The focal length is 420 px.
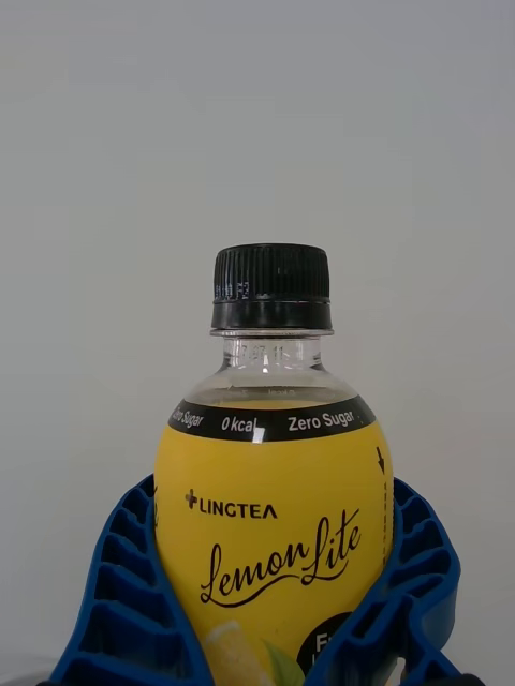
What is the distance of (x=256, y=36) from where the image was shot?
24.1 cm

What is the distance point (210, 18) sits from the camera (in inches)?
9.56

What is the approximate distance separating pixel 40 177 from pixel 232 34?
0.142m

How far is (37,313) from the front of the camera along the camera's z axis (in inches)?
10.21

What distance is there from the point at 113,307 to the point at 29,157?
0.344 feet

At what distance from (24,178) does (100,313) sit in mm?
94

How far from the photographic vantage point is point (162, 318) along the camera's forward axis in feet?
0.835

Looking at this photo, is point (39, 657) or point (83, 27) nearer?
point (83, 27)

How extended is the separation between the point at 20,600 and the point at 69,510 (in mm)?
87

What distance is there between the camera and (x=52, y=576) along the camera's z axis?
28.7cm

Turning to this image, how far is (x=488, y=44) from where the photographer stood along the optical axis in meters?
0.229

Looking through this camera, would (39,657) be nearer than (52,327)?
No

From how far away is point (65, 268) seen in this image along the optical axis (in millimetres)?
254

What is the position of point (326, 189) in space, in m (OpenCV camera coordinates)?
(0.040, -0.089, 0.240)

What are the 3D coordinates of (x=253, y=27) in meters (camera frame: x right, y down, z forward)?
(-0.001, -0.183, 0.241)

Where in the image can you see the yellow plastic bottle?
[274,504]

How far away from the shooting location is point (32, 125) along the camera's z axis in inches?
10.02
